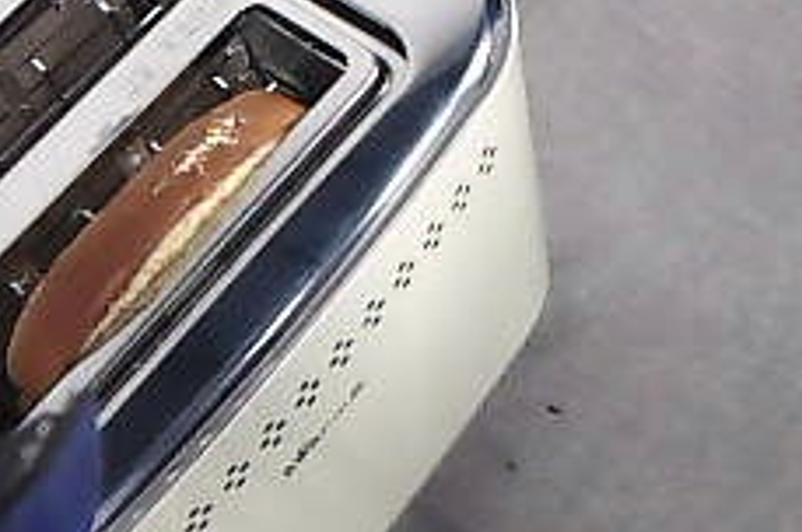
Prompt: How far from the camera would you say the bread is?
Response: Around 39.0 centimetres.

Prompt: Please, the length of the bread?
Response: Around 9.6 centimetres.

